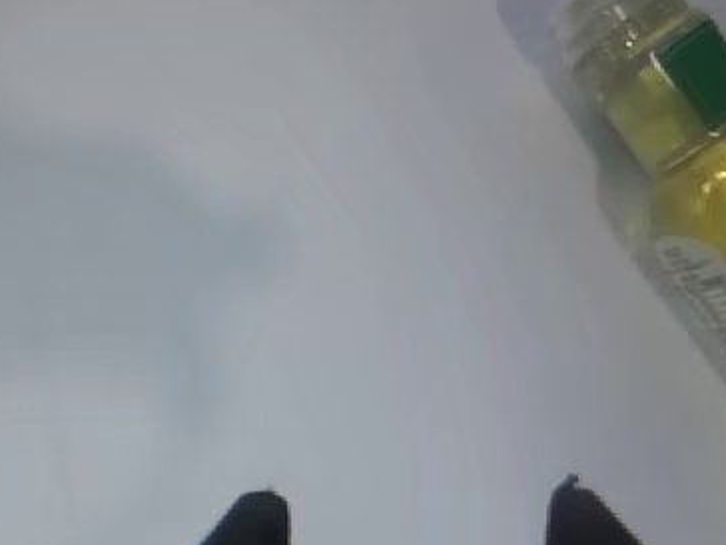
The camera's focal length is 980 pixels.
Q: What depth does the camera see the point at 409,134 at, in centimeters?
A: 32.7 centimeters
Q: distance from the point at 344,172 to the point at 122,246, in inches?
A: 3.0 inches
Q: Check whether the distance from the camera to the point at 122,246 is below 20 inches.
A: Yes
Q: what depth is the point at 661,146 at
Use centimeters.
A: 29.5 centimeters
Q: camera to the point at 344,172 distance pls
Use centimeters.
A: 32.5 centimeters
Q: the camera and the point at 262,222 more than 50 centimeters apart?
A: No
